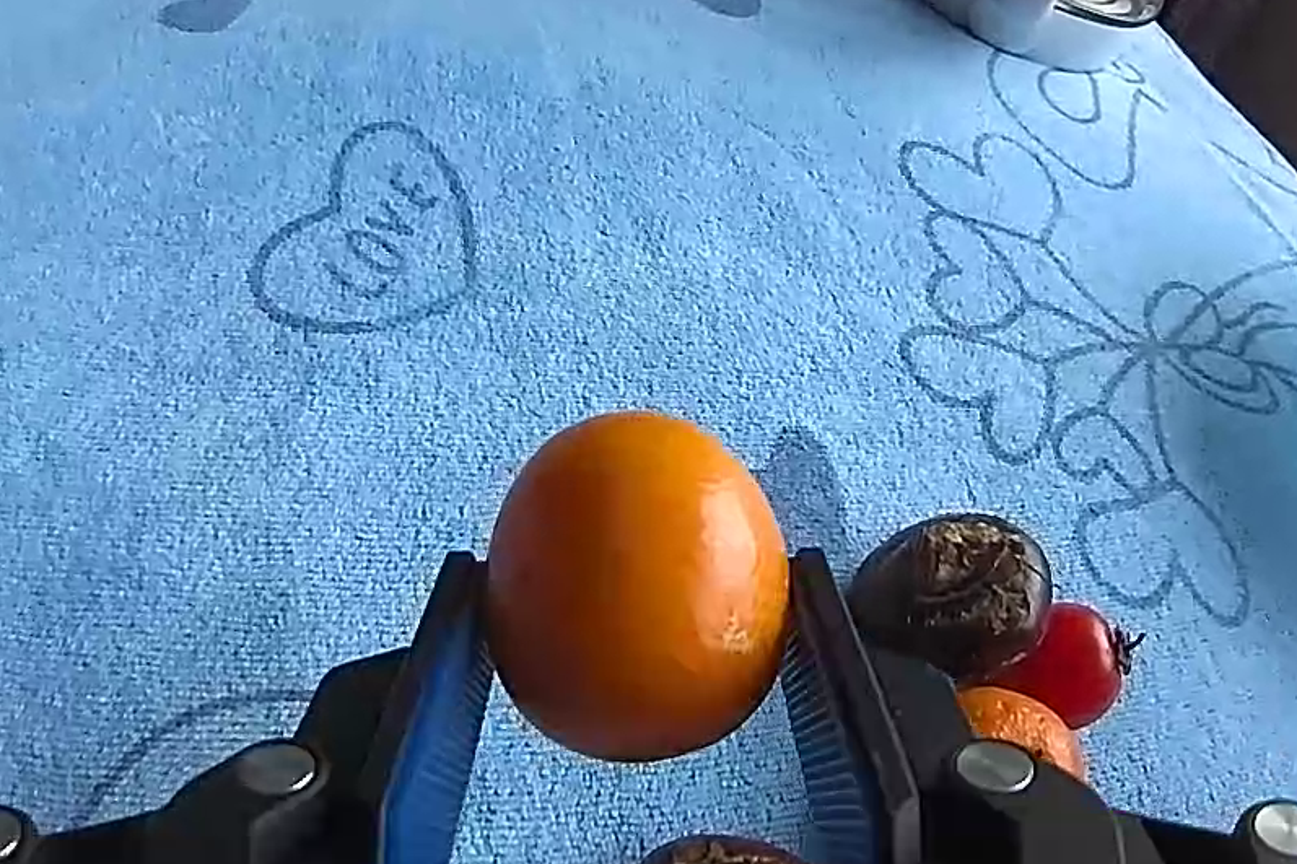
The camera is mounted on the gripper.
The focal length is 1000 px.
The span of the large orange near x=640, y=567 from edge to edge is 3 cm.
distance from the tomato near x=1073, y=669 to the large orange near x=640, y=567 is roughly 13 cm
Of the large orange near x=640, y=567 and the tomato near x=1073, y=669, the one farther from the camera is the tomato.
